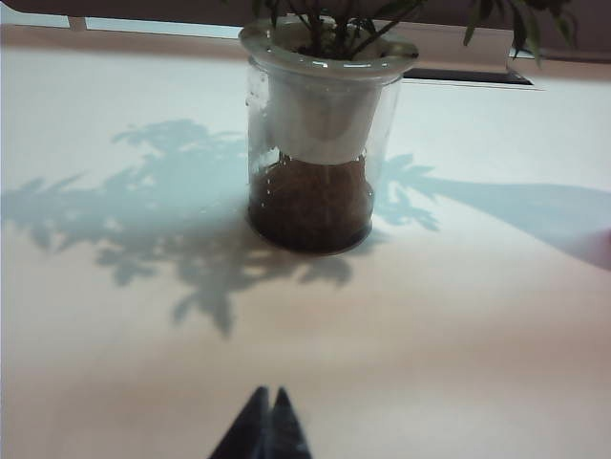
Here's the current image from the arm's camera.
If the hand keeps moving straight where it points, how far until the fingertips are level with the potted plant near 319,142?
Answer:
20.5cm
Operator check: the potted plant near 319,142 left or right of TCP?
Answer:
right
